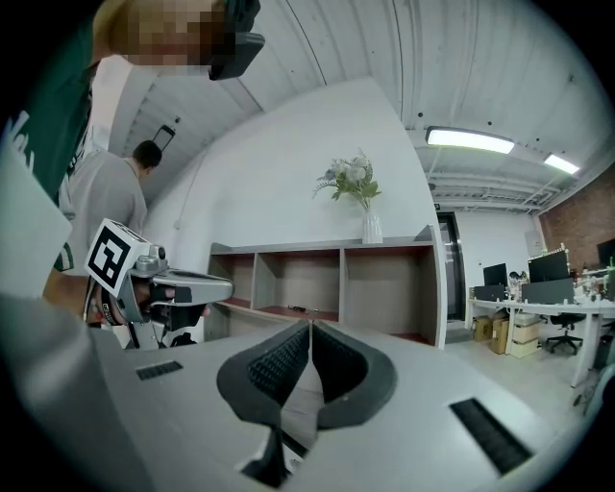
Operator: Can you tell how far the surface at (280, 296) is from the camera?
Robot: around 61cm
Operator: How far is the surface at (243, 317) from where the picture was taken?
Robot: around 67cm
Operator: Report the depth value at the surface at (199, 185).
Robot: around 126cm
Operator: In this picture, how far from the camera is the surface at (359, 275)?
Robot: around 50cm
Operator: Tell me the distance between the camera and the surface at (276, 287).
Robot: around 62cm
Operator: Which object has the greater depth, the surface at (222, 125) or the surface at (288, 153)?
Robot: the surface at (222, 125)
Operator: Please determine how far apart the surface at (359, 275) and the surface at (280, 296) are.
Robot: around 35cm
